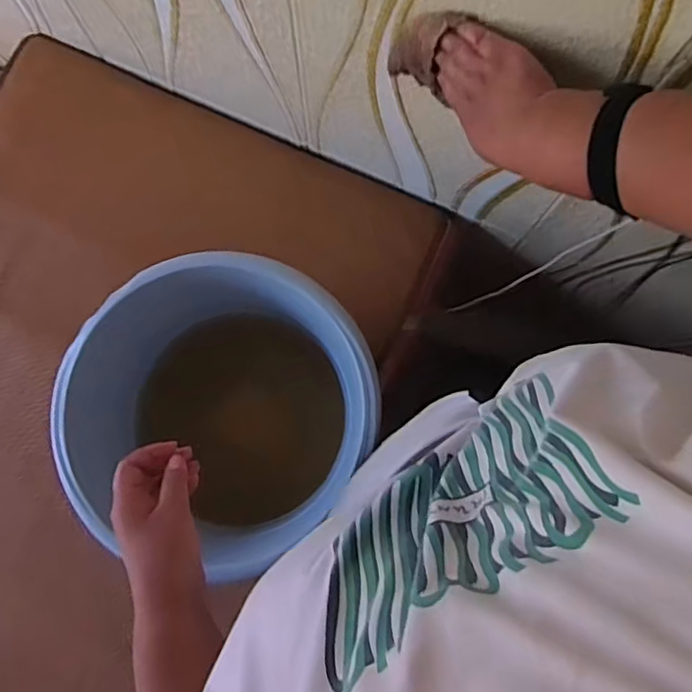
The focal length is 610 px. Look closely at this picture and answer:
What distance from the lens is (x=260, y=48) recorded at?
2.282ft

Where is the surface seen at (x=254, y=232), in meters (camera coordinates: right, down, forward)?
(-0.139, -0.172, 0.930)

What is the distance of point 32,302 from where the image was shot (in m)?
0.84

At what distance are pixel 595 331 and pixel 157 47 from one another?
0.80 meters

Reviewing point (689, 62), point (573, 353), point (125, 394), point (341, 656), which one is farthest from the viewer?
point (125, 394)

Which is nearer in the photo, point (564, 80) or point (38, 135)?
point (564, 80)

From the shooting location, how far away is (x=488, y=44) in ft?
1.65

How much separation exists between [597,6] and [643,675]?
45.3 centimetres

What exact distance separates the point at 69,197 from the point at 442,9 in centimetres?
55.8

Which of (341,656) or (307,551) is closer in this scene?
(341,656)

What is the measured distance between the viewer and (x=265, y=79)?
759mm

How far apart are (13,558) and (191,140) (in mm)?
623

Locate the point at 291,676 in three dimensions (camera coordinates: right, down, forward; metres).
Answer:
(-0.030, 0.182, 0.337)

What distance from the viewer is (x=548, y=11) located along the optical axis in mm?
480

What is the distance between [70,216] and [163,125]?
0.18 m

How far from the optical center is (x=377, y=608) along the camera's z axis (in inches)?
12.84

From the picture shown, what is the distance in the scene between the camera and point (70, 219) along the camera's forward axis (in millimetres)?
832

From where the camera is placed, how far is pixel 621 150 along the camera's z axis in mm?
415

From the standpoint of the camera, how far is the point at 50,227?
0.83 m

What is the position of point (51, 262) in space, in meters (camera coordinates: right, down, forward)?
(-0.401, -0.114, 0.833)

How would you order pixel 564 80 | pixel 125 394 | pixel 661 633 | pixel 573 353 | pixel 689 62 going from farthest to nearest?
pixel 125 394, pixel 564 80, pixel 689 62, pixel 573 353, pixel 661 633

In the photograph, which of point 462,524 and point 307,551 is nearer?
point 462,524

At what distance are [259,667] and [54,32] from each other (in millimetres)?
926
